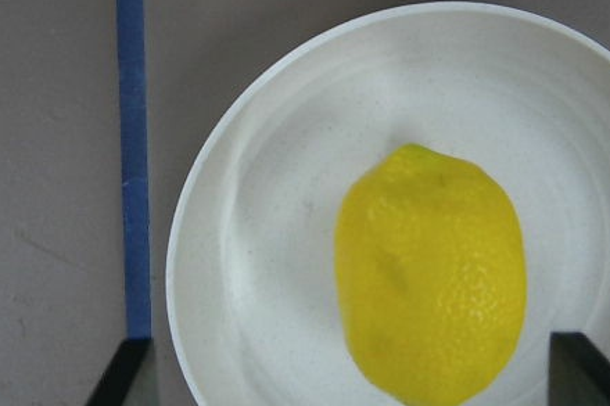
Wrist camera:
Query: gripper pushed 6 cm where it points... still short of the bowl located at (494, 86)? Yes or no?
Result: Yes
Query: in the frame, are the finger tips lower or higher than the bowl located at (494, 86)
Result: Lower
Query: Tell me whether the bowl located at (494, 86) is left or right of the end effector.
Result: Right
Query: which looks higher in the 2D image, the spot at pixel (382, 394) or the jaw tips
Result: The jaw tips
